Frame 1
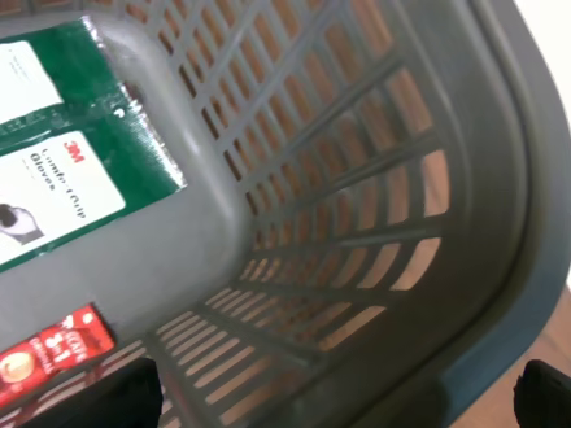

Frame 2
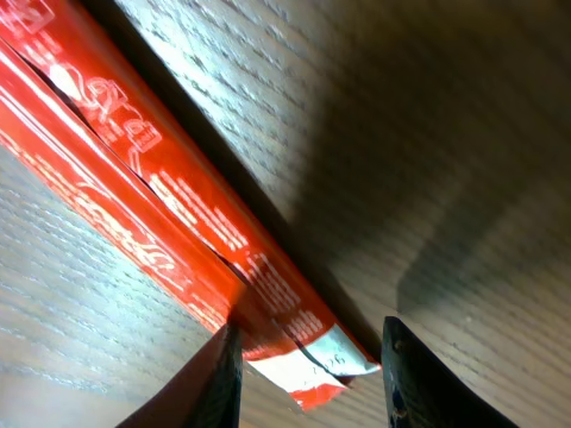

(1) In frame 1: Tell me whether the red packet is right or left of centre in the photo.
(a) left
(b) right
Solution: a
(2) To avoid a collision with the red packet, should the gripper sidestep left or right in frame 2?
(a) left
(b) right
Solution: b
